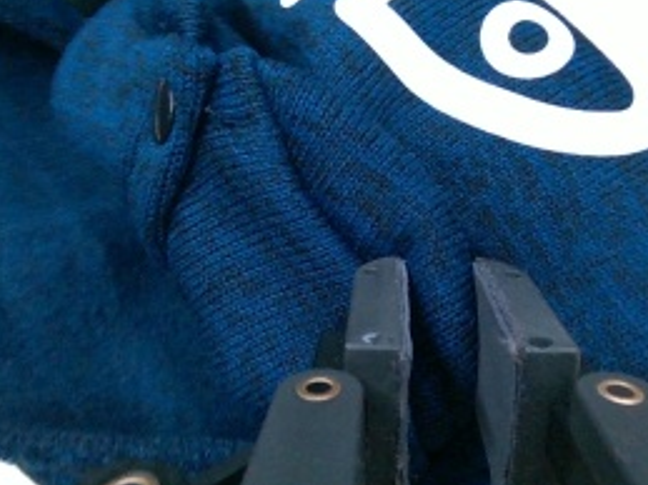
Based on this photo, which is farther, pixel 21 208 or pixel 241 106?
pixel 21 208

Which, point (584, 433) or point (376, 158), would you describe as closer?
point (584, 433)

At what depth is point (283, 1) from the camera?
142 millimetres

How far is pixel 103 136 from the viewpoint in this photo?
132mm

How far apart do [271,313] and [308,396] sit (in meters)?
0.032

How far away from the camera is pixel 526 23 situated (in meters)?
0.127

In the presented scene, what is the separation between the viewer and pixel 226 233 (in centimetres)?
10.3

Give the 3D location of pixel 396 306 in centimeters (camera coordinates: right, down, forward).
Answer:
(1.1, 1.0, 8.0)

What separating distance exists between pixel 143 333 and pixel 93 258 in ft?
0.076

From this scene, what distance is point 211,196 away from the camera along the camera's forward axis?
107 mm

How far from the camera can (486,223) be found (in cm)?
10.2

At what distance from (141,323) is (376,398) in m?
0.063

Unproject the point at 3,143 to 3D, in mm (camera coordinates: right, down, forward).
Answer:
(-86, -26, 157)

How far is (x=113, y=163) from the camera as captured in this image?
0.130 metres

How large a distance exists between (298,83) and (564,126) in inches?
2.25

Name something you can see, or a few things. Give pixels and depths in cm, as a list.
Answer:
- garment (263, 213): 10.2 cm

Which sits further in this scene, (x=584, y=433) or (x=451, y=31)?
(x=451, y=31)

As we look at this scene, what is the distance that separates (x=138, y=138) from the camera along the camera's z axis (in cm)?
12.3
